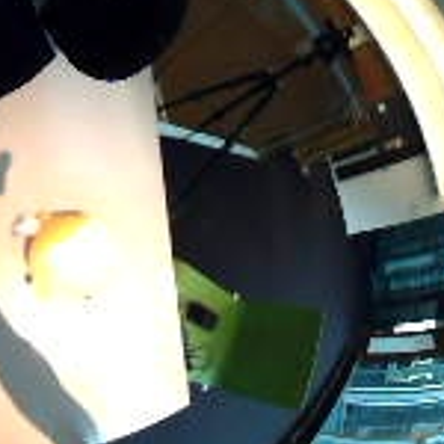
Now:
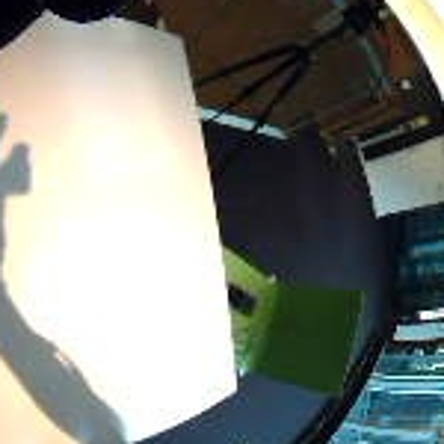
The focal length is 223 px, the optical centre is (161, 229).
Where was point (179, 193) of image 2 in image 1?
[135, 214]
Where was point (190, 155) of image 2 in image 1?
[150, 175]
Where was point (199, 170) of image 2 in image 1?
[156, 188]
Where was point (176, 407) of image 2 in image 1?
[128, 412]
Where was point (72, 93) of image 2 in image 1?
[41, 117]
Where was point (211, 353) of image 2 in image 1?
[163, 364]
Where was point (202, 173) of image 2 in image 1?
[158, 190]
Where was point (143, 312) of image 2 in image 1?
[96, 322]
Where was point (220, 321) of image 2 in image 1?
[171, 333]
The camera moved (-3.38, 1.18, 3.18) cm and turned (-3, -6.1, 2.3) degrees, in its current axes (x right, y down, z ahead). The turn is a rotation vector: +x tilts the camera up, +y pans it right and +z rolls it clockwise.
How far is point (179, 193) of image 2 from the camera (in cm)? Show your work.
Match in image 1: (135, 214)
Lens distortion: small
With the camera's turn undone = (135, 214) rotated by (3, 6.1, -2.3) degrees = (158, 203)
Shift in x = 158 - 179 = -21 px
Pixels from centre = 158 - 161 = -3 px
Depth = (focal length * move right - pixels from centre * move ahead) / shift = (223 * (-3.38) - (-3) * 3.18) / (-21) = (-753.74 - (-9.54)) / (-21) = -744.2 / (-21) = 35.4 cm
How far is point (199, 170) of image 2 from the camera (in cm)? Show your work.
Match in image 1: (156, 188)
Lens distortion: small
With the camera's turn undone = (156, 188) rotated by (3, 6.1, -2.3) degrees = (178, 175)
Shift in x = 178 - 199 = -21 px
Pixels from centre = 178 - 161 = 17 px
Depth = (focal length * move right - pixels from centre * move ahead) / shift = (223 * (-3.38) - 17 * 3.18) / (-21) = (-753.74 - 54.06) / (-21) = -807.8 / (-21) = 38.5 cm
